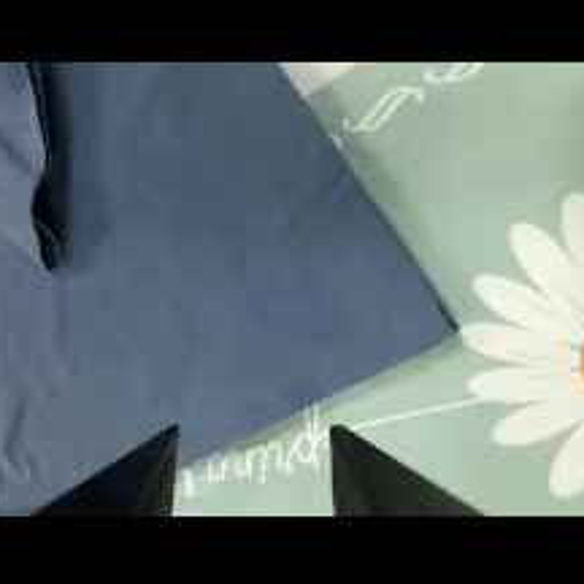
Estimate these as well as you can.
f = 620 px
does the spot at pixel (382, 150) exceed 46 centimetres in distance from the camera
Answer:
No.
which is deeper the spot at pixel (4, 371) or the spot at pixel (28, 214)
Answer:
The spot at pixel (4, 371).
Under 50 centimetres from the camera, the spot at pixel (204, 350)?
Answer:
Yes.
